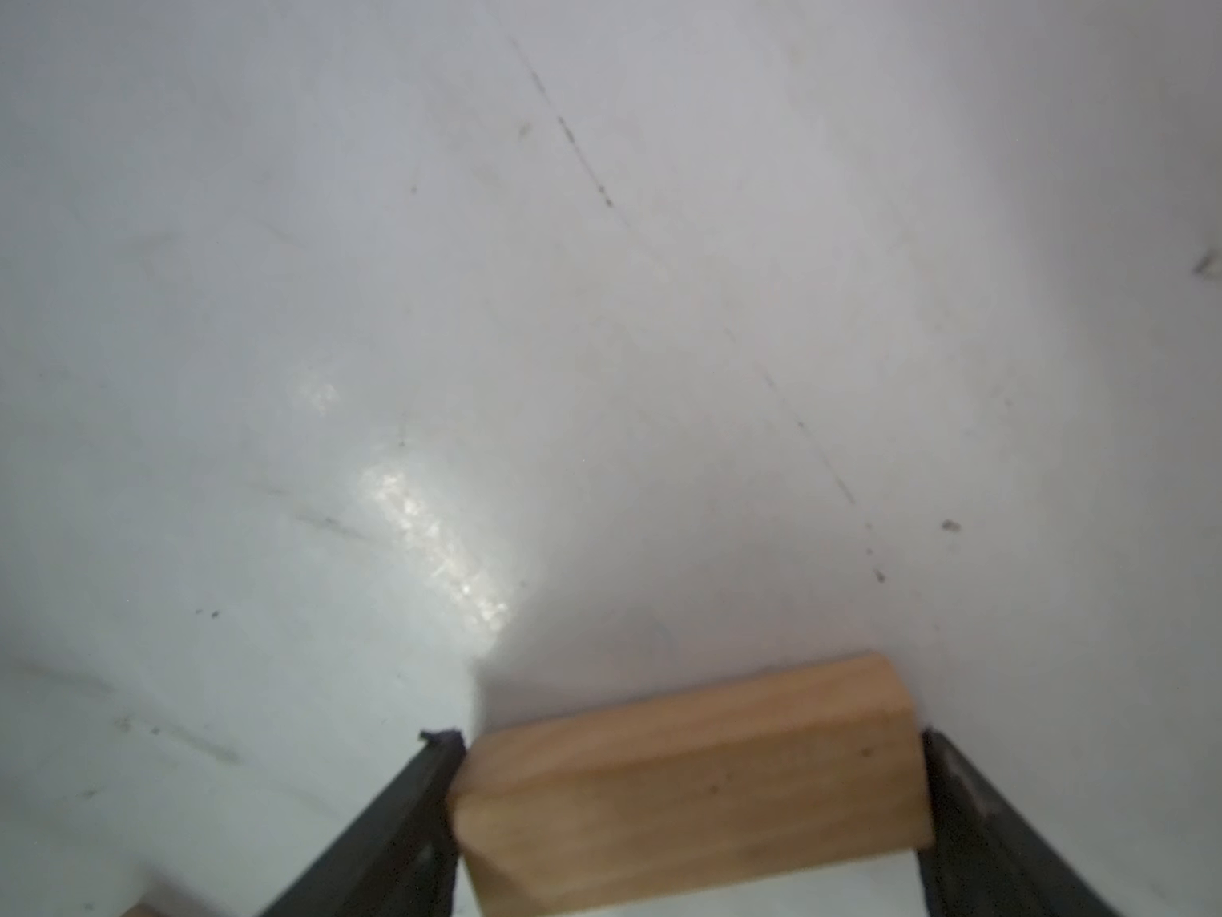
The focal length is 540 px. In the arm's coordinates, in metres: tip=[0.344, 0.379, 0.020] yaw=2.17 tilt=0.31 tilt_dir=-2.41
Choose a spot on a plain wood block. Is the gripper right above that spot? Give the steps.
Plain wood block: at (760, 776)
Spot straight below the gripper: (680, 763)
Error right in the image ≈ 0.012 m
Error up in the image ≈ 0.007 m, after correcting for the viewing angle (in raw pixels, the point is below the landing spot)
Image right, in the arm's axes = (cos(yaw), sin(yaw)) = (cos(2.17), sin(2.17)) = (-0.564, 0.826)
Image up, in the arm's axes = (-sin(yaw), cos(yaw)) = (-0.826, -0.564)
Move = error right × image right + error up × image up = 0.012 × (-0.564, 0.826) + 0.007 × (-0.826, -0.564) = (-0.013, 0.006) m
Target = tip + move = (0.344, 0.379) + (-0.013, 0.006) = (0.331, 0.385) m
Length of the move = √((-0.013)² + 0.006²) = 0.014 m
Lined up (within 0.02 m)? 0.014 < 0.02, so yes
